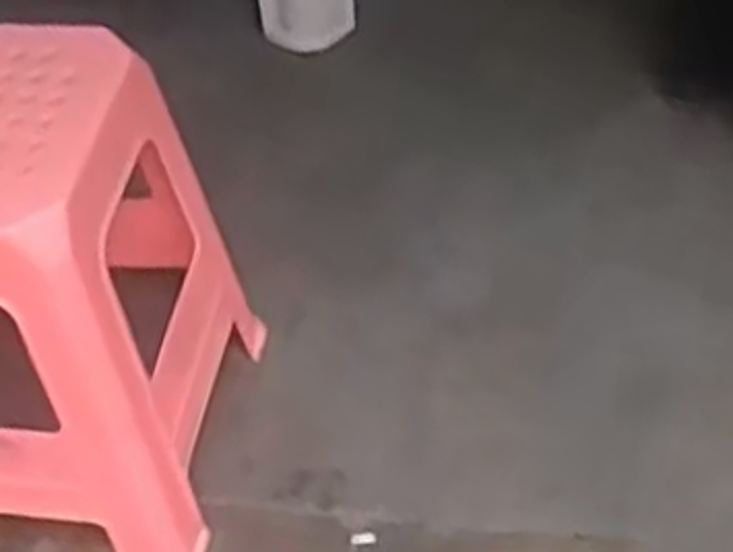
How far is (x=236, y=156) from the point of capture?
1.858m

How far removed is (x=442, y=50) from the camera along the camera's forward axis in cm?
214.6

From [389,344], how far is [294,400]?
144 mm

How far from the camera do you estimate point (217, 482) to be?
143.6 centimetres

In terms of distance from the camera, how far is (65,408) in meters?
1.228

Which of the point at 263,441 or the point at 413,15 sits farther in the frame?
the point at 413,15

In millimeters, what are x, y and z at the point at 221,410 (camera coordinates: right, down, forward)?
(-160, 149, 1487)

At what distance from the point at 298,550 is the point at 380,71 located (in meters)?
0.900

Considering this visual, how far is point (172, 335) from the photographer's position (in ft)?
4.313

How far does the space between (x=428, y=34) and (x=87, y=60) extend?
3.263 ft

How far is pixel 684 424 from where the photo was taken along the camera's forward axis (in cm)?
152.7

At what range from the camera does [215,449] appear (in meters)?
1.453

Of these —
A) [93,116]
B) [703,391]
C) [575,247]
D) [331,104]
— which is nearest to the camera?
[93,116]

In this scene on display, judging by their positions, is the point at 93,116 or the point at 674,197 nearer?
the point at 93,116

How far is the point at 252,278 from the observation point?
1642 millimetres

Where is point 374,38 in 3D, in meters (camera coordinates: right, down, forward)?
(0.012, -0.357, 2.050)

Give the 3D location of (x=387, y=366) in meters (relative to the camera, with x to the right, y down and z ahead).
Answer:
(0.024, 0.105, 1.554)

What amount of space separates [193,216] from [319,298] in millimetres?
276

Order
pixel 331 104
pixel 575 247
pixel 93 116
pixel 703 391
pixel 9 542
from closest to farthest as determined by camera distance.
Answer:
1. pixel 93 116
2. pixel 9 542
3. pixel 703 391
4. pixel 575 247
5. pixel 331 104

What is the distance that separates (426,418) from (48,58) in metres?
0.578

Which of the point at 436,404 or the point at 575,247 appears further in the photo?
the point at 575,247

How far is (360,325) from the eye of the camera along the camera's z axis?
1.607 meters

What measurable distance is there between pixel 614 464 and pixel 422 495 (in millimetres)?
218
